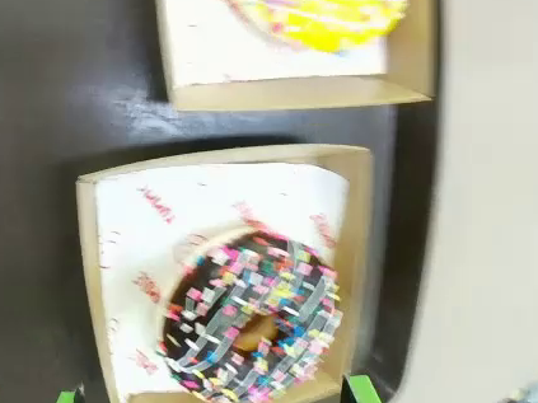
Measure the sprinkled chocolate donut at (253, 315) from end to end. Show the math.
Physical span ≈ 9.1 cm
Edge pixels: (207, 402), (291, 241)
Span in the image = sqrt((291 - 207)^2 + (402 - 241)^2) = 182 px
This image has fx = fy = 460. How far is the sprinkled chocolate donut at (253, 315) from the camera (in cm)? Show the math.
Distance = focal length * physical span / span in the image = 460 * 9.1 / 182 = 23.0 cm
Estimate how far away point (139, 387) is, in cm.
24.6
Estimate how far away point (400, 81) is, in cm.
21.4
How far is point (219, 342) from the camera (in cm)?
21.5
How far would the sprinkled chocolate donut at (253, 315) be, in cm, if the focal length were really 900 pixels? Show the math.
Distance = focal length * physical span / span in the image = 900 * 9.1 / 182 = 45.0 cm
